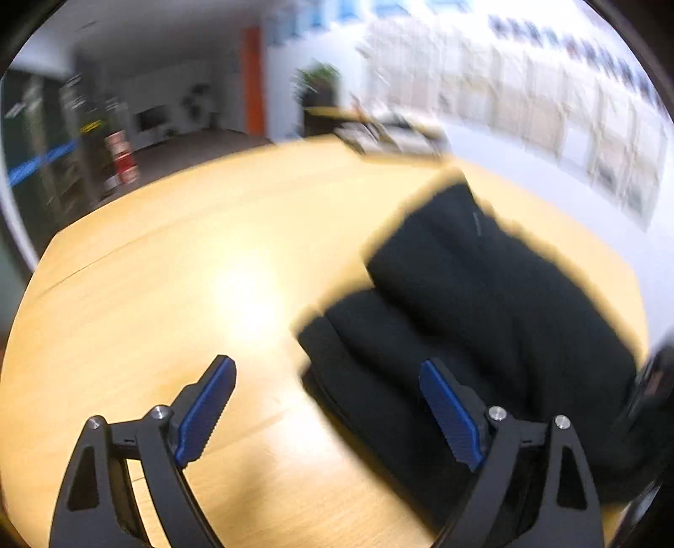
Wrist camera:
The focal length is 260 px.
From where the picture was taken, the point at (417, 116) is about 1.76 meters away.
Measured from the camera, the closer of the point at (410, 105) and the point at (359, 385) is the point at (359, 385).
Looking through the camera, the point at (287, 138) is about 3.29 meters away.
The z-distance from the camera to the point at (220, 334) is 0.24 meters.
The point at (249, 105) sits 3.57 meters from the camera.
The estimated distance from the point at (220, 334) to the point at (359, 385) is 0.15 meters.
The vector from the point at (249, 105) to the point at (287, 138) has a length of 1.35 meters.
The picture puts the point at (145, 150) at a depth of 4.29 meters.
